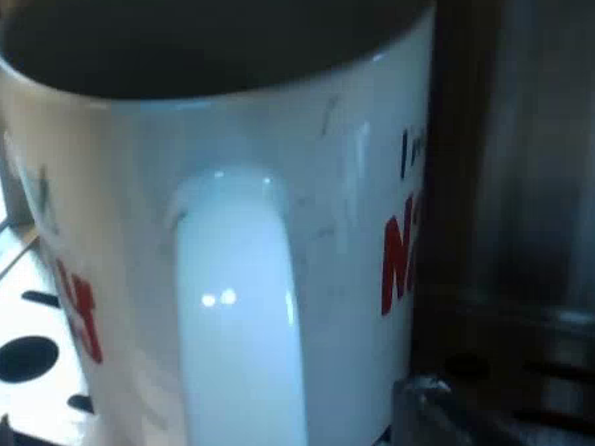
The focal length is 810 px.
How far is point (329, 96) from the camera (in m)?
0.12
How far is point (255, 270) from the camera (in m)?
0.11
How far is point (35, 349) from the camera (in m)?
0.23
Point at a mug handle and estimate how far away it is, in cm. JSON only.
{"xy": [237, 313], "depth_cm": 10.3}
